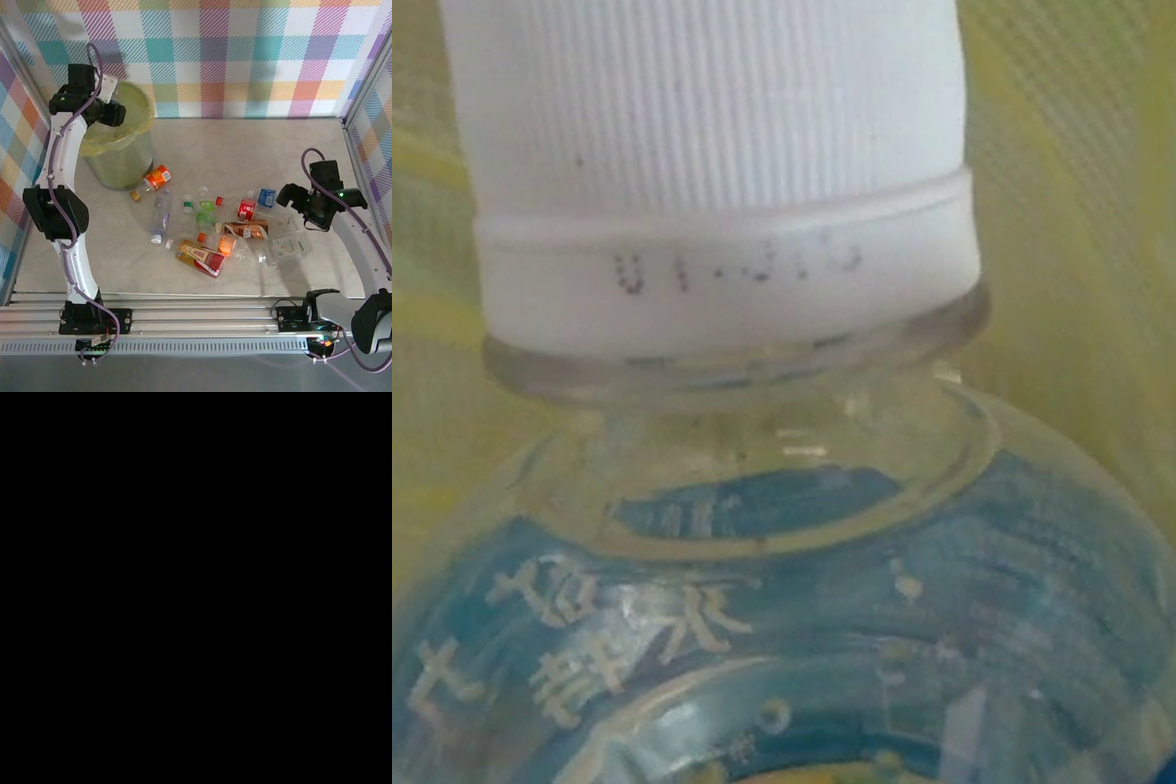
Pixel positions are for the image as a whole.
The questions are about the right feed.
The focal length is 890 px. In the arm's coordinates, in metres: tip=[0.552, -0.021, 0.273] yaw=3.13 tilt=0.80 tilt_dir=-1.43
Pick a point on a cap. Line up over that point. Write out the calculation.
Cap: at (705, 106)
Going straight down, the gripper lands at: (809, 711)
Offset right in the picture ≈ 0.003 m
Offset up in the picture ≈ 0.038 m
Picture right, in the arm's axes = (cos(yaw), sin(yaw)) = (cos(3.13), sin(3.13)) = (-1.000, 0.012)
Picture up, in the arm's axes = (-sin(yaw), cos(yaw)) = (-0.012, -1.000)
Move = offset right × picture right + offset up × picture up = 0.003 × (-1.000, 0.012) + 0.038 × (-0.012, -1.000) = (-0.003, -0.038) m
New position = tip + move = (0.552, -0.021) + (-0.003, -0.038) = (0.549, -0.059) m
Length of the move = √((-0.003)² + (-0.038)²) = 0.038 m
Lined up before the move (within 0.02 m)? 0.038 ≥ 0.02, so no
